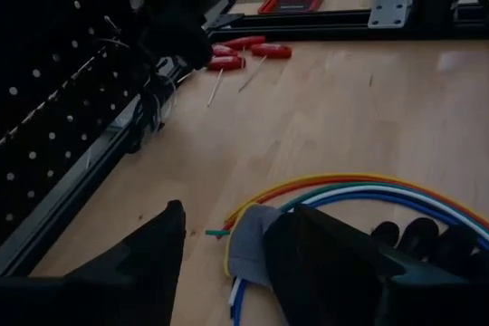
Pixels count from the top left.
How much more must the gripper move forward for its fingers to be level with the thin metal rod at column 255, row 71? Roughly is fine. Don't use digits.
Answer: Seventeen inches.
